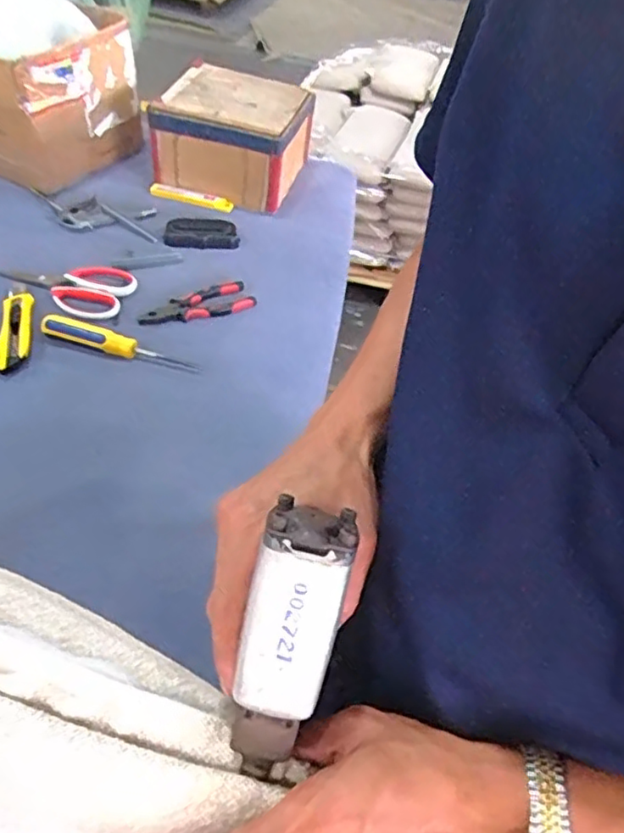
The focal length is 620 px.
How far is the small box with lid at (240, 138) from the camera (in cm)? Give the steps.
Edge pixels: (147, 115), (308, 156)
True size parallel to the image plane ≈ 28.1 cm
Size in the image = sqrt((308 - 147)^2 + (156 - 115)^2) = 166 px
Depth = focal length * true size / size in the image = 620 * 28.1 / 166 = 105.0 cm
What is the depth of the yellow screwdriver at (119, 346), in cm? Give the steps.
Edge pixels: (41, 321), (199, 369)
True size parallel to the image plane ≈ 20.2 cm
Size in the image = sqrt((199 - 41)^2 + (369 - 321)^2) = 165 px
Depth = focal length * true size / size in the image = 620 * 20.2 / 165 = 75.9 cm
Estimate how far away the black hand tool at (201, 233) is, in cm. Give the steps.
Edge pixels: (162, 236), (239, 238)
True size parallel to the image plane ≈ 11.8 cm
Size in the image = sqrt((239 - 162)^2 + (238 - 236)^2) = 77 px
Depth = focal length * true size / size in the image = 620 * 11.8 / 77 = 95.0 cm
